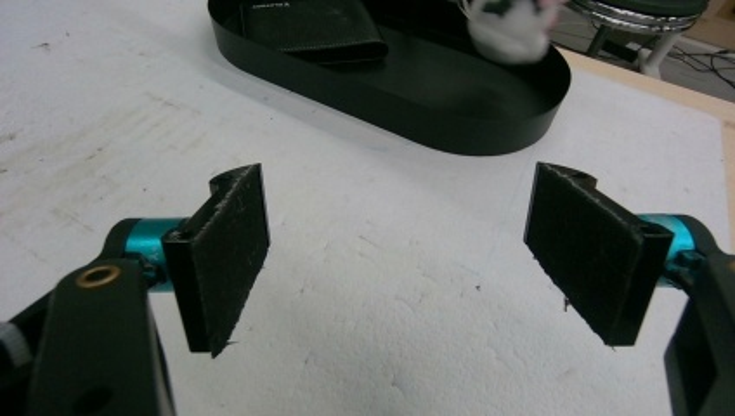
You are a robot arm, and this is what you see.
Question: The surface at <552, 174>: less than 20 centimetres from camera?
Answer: Yes

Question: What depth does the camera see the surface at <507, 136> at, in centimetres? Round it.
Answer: Approximately 24 centimetres

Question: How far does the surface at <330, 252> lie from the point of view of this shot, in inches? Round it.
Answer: Approximately 8 inches

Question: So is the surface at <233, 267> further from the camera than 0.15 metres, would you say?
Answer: No

